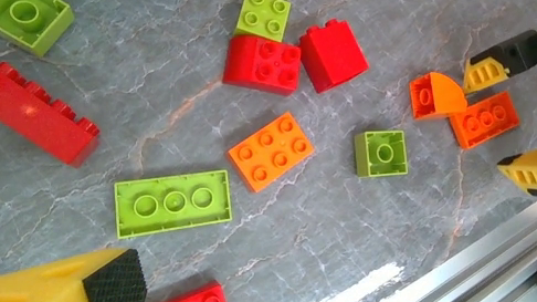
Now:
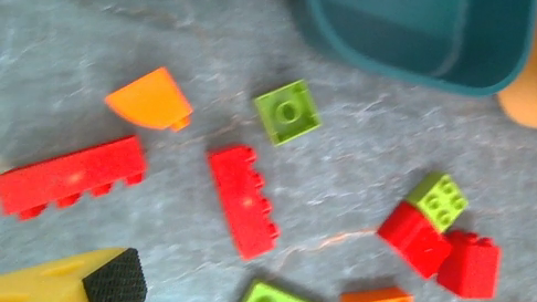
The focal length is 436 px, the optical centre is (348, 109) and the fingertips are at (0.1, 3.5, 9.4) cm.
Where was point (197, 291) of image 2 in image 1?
[66, 229]
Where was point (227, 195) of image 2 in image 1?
out of view
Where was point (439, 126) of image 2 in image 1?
out of view
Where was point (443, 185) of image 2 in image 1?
out of view
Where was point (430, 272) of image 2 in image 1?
[298, 84]
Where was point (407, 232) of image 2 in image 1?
[251, 62]
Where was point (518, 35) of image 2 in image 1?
out of view
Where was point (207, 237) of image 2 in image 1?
[40, 176]
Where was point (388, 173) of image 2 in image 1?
[197, 23]
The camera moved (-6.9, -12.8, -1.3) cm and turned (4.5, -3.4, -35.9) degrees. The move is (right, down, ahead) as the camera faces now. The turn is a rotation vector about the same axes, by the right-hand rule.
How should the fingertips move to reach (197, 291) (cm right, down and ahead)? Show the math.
Match in image 1: (66, 229)
Lens distortion: small
Corrected for the turn = (66, 229) rotated by (-4.5, 3.4, 35.9) degrees = (72, 82)
Parallax in y = 82 − 291 = -209 px
Pixels from centre = 82 − 109 = -27 px
Depth = (focal length × move down − pixels from centre × move ahead) / parallax = (436 × (-12.8) − (-27) × (-1.3)) / (-209) = (-5580.8 − 35.1) / (-209) = -5615.9 / (-209) = 26.9 cm
Right of the camera = (x − centre x) × depth / focal length = (197 − 348) × 26.9 / 436 = -9.3 cm
Down from the camera = (y − centre y) × depth / focal length = (291 − 109) × 26.9 / 436 = 11.2 cm
From the fingertips = (right, down, depth) − fingertips = (-9.3, 11.2, 26.9) − (0.1, 3.5, 9.4) = (-9.4, 7.7, 17.5) cm
Between the fingers? no
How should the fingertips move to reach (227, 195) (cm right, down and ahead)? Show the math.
Match in image 1: out of view, so can't triangulate
Depth ≈ 24.3 cm
Right of the camera = (x − centre x) × depth / focal length = (227 − 348) × 24.3 / 436 = -6.7 cm
Down from the camera = (y − centre y) × depth / focal length = (195 − 109) × 24.3 / 436 = 4.8 cm
From the fingertips = (right, down, depth) − fingertips = (-6.7, 4.8, 24.3) − (0.1, 3.5, 9.4) = (-6.8, 1.3, 14.9) cm
Between the fingers? no
